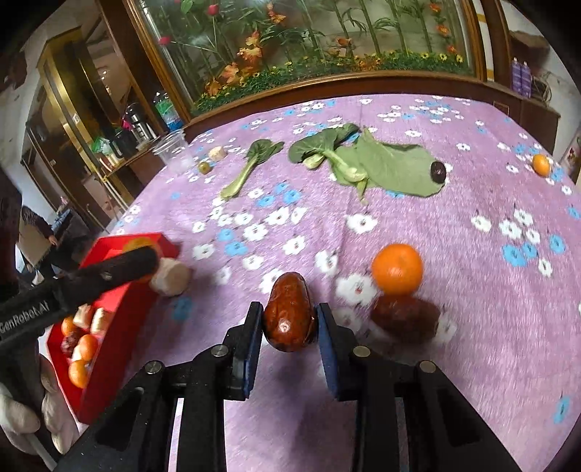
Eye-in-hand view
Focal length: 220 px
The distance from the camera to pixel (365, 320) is 13 cm.
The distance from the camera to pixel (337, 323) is 13 cm.
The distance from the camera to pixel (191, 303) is 18 cm.
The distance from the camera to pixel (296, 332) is 10 cm.
